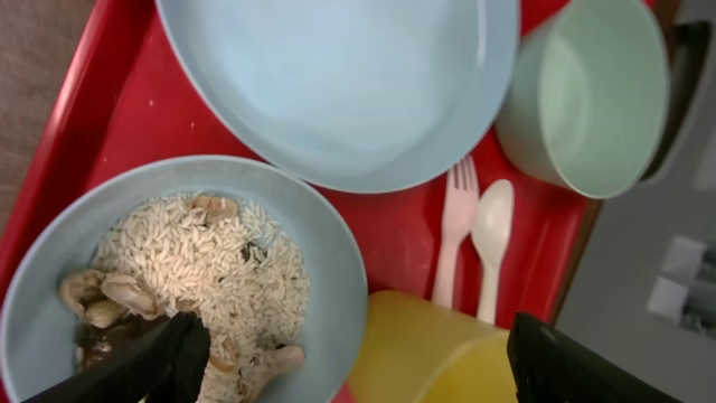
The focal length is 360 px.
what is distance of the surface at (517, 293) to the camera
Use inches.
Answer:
10.4 in
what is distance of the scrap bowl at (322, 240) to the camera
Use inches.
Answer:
6.7 in
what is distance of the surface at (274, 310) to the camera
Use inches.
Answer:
6.8 in
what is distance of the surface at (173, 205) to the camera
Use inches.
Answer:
6.1 in
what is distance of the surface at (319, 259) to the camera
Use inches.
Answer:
7.1 in
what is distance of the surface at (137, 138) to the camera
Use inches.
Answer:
6.1 in
